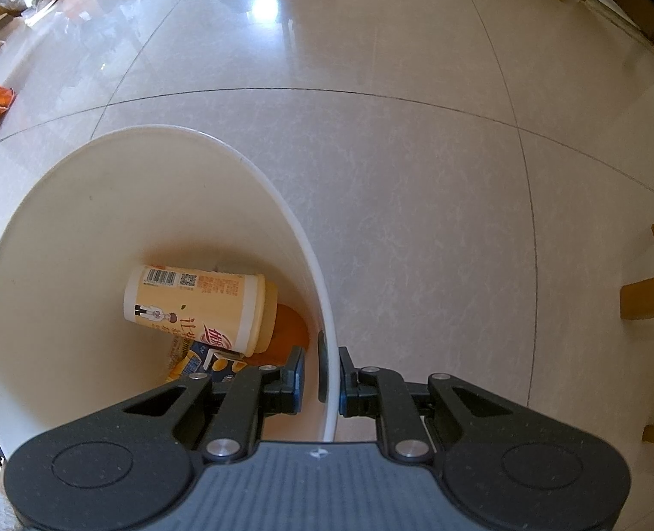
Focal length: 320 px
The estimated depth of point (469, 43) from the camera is 0.481 m.
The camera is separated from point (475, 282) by 0.361 m.
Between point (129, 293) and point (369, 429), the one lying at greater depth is point (369, 429).
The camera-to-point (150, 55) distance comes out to 0.500 m.
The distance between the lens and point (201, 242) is 0.227 m.
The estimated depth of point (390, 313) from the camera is 0.354 m.
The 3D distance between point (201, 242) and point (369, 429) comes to 0.262 m.
